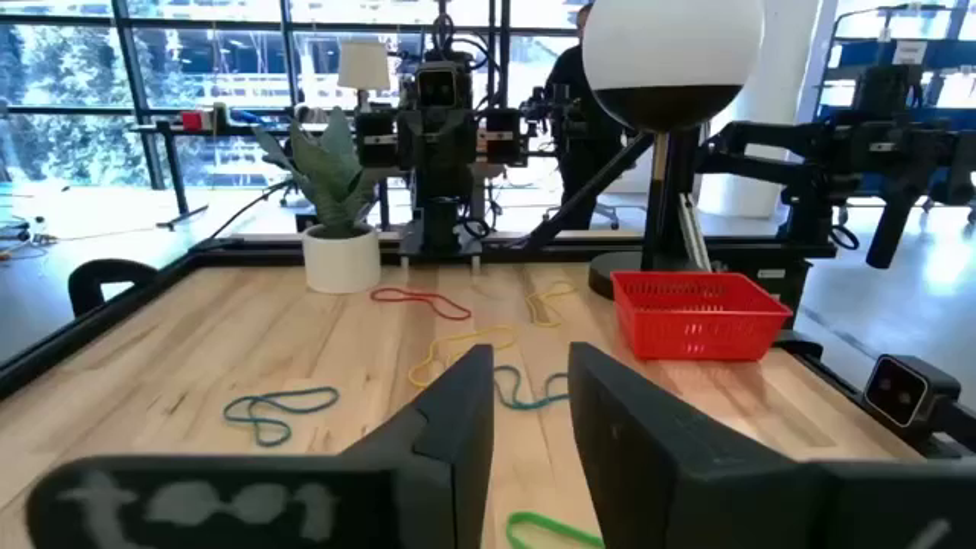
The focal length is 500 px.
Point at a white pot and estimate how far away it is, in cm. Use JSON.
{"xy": [340, 258], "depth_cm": 63.4}
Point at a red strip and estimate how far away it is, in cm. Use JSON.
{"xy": [401, 296], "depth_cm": 64.3}
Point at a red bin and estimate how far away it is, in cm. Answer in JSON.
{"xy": [693, 314], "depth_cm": 46.1}
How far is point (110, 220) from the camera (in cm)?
346.3
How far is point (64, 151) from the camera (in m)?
3.557
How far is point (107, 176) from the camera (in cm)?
364.8
